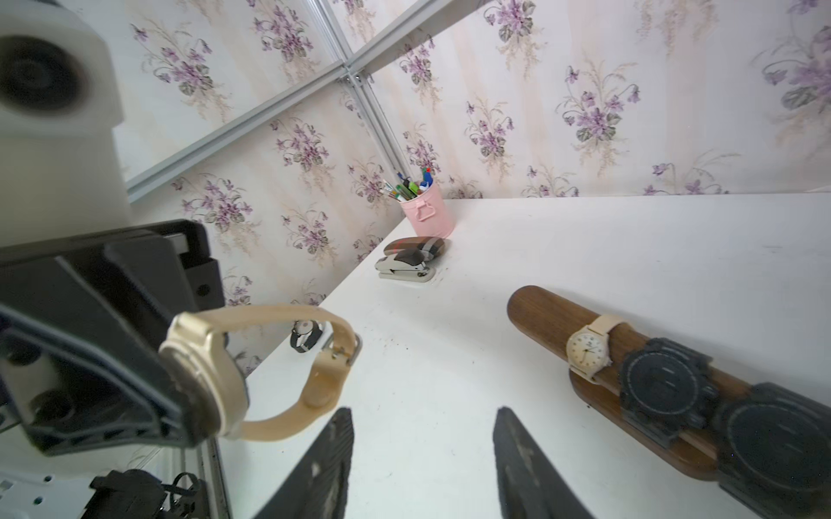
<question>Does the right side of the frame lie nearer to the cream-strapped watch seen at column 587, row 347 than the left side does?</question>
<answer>Yes</answer>
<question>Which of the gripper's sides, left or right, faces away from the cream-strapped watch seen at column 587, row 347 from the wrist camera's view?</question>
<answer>Left</answer>
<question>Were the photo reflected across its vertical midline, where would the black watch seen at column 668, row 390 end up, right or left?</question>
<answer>Left</answer>
